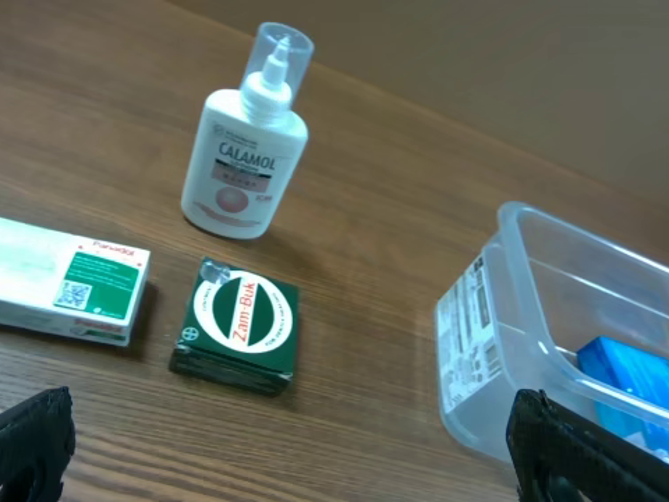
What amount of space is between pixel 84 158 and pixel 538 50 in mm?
517

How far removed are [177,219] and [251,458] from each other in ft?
0.54

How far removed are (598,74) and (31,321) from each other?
64.3 cm

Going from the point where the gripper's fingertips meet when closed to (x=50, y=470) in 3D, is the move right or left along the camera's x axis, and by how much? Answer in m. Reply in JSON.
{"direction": "left", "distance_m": 0.045}

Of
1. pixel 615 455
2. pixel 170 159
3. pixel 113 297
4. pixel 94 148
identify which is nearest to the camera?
pixel 615 455

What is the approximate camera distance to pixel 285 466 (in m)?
0.23

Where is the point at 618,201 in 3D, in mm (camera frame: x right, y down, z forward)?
(389, -68, 658)

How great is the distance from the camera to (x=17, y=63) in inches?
13.53

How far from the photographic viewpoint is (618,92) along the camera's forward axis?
0.59 m

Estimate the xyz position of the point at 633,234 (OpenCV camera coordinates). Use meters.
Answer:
(0.372, -0.020, 0.598)

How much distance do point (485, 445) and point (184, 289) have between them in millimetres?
200

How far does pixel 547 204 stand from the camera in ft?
1.83

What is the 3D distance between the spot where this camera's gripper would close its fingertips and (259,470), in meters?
0.15

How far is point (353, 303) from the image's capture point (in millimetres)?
321

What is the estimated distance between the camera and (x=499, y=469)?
27.9 centimetres

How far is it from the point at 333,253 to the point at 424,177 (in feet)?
0.60

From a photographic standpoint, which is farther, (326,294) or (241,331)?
(326,294)

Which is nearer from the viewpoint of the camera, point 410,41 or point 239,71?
point 239,71

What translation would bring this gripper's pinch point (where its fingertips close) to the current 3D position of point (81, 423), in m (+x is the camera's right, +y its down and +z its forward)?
(-0.107, 0.045, 0.102)

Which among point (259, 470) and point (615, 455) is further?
point (259, 470)

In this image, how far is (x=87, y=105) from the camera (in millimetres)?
345

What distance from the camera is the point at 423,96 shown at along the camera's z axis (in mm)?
605

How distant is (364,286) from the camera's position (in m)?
0.34

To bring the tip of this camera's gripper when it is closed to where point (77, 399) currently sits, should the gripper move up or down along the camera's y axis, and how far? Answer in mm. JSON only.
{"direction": "down", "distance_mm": 36}

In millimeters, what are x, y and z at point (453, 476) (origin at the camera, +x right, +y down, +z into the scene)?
(67, 128, 263)

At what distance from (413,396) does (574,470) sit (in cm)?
21.8

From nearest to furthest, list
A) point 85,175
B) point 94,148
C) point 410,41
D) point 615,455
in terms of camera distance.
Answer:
point 615,455, point 85,175, point 94,148, point 410,41
